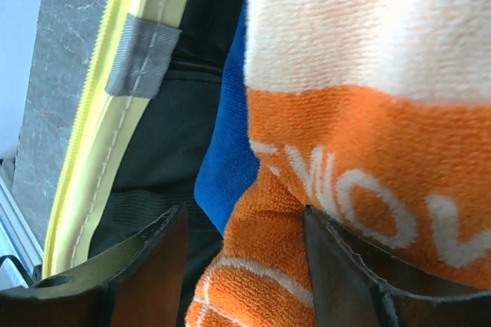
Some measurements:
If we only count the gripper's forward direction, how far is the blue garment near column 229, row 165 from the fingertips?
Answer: ~2.2cm
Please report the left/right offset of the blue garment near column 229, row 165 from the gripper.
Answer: 0.7cm to the left
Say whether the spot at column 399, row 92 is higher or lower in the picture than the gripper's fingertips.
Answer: higher
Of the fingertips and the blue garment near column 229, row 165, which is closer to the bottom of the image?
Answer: the fingertips
